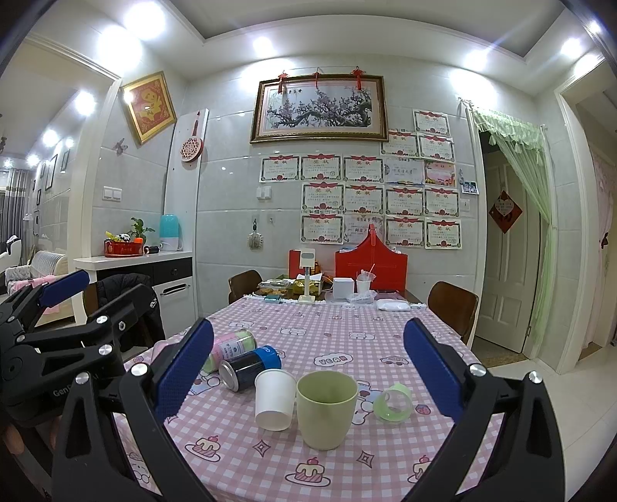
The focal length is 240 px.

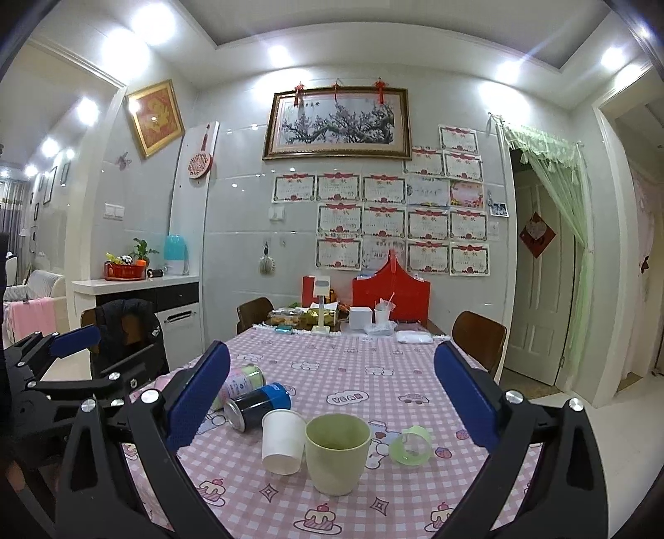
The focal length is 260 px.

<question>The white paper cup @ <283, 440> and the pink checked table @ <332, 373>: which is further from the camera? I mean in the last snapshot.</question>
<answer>The pink checked table.</answer>
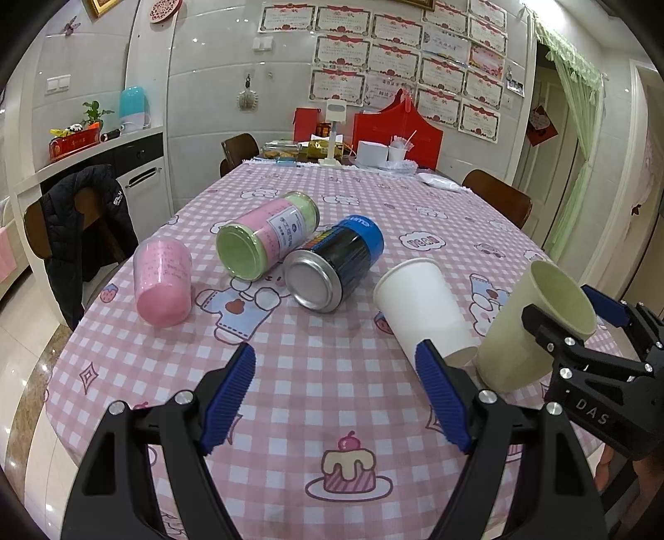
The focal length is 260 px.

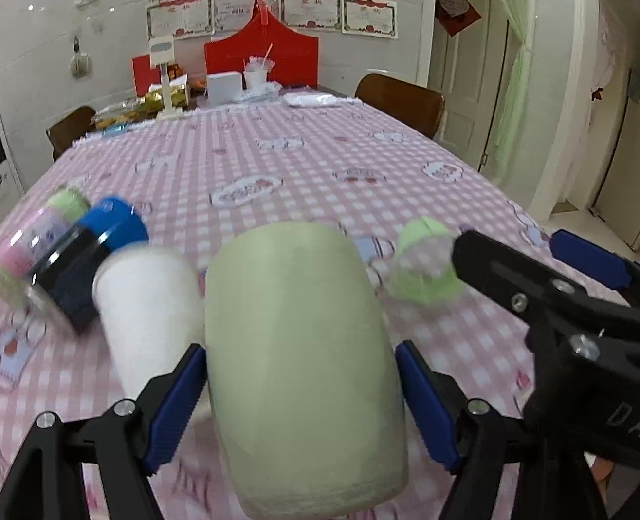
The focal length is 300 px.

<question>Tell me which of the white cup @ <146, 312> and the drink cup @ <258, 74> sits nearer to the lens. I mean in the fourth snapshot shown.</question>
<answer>The white cup.</answer>
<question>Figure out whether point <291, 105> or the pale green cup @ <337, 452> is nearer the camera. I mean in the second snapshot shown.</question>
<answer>The pale green cup @ <337, 452>.</answer>
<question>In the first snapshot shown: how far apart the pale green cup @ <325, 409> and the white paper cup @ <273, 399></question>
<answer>11 centimeters.</answer>
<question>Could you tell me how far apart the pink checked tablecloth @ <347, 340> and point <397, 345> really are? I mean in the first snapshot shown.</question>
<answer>14 centimeters.</answer>
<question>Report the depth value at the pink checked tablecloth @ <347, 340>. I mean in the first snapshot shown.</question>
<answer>65 centimeters.</answer>
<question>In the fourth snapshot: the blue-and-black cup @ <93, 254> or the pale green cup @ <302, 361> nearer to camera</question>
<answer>The pale green cup.</answer>
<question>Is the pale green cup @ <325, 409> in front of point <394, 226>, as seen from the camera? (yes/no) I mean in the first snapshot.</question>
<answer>Yes.</answer>
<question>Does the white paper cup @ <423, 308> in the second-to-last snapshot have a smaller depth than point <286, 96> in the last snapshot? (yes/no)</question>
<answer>Yes.</answer>
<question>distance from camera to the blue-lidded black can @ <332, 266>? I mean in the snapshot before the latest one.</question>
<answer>21 centimeters.</answer>
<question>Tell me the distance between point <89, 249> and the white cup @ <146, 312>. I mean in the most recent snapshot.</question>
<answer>10 centimeters.</answer>
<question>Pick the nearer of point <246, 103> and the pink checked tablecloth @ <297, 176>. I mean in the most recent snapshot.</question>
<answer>The pink checked tablecloth @ <297, 176>.</answer>
